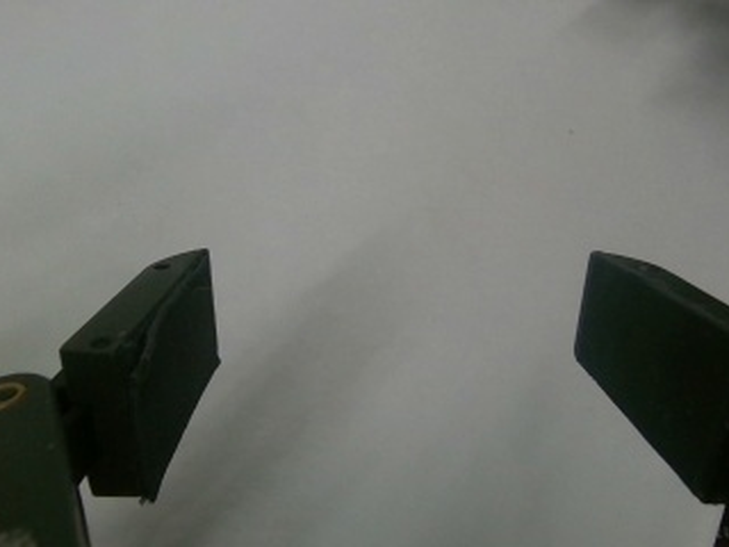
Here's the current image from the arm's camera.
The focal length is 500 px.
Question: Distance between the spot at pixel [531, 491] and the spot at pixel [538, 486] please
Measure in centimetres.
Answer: 0.3 centimeters

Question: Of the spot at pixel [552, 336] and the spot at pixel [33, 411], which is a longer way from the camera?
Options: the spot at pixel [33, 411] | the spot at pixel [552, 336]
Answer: the spot at pixel [552, 336]

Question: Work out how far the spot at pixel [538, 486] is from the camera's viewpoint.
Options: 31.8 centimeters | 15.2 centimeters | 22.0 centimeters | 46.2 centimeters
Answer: 15.2 centimeters

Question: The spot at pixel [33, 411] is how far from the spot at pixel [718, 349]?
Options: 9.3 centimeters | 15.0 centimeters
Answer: 9.3 centimeters

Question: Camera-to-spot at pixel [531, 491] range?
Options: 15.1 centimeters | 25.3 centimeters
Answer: 15.1 centimeters

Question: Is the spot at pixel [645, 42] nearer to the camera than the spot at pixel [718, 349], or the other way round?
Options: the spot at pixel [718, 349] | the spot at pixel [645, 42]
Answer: the spot at pixel [718, 349]

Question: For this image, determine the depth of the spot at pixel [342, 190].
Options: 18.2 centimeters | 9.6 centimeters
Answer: 18.2 centimeters

